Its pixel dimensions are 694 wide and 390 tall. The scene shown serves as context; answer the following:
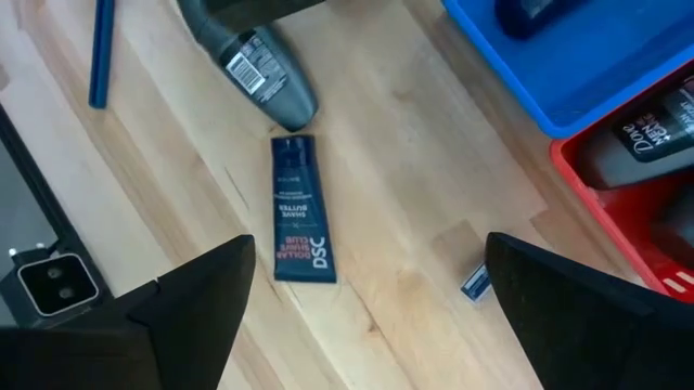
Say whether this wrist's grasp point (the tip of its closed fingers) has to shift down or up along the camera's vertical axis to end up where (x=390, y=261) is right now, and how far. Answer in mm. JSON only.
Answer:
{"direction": "down", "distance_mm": 26}

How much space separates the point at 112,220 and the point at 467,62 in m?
0.29

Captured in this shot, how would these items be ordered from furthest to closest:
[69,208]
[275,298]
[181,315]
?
1. [69,208]
2. [275,298]
3. [181,315]

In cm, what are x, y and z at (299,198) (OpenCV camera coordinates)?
(-2.9, 0.3, 22.5)

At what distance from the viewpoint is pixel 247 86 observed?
0.22 metres

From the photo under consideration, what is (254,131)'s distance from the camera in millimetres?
249

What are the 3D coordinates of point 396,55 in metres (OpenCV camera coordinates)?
(0.032, -0.086, 0.221)

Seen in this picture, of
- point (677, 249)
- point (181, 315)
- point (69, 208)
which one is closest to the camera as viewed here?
point (181, 315)

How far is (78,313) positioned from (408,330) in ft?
0.78

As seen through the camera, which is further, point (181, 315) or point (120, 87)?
point (120, 87)

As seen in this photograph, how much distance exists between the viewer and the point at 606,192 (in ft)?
0.63

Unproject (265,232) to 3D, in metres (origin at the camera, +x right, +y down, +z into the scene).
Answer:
(-0.057, 0.028, 0.252)

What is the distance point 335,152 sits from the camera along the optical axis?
23.6 cm

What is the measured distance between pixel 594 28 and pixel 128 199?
1.091 ft

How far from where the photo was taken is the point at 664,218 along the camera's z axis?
0.580 feet

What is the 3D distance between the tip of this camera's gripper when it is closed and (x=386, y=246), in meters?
0.12

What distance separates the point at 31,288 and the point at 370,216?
0.24 m

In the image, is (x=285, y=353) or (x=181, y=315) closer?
(x=181, y=315)

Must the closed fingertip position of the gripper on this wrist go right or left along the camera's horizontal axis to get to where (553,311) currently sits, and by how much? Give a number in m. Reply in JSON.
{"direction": "right", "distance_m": 0.036}

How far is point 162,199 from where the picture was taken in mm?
271

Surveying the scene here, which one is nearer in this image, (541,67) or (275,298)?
(541,67)

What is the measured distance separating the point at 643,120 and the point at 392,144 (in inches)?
5.02

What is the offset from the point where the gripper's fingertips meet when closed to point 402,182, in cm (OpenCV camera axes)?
(2.6, -2.6, 11.6)

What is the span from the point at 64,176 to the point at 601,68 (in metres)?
0.39

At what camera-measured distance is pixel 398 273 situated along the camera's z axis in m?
0.23

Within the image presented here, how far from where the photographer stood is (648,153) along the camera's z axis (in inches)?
6.51

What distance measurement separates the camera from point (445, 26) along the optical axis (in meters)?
0.21
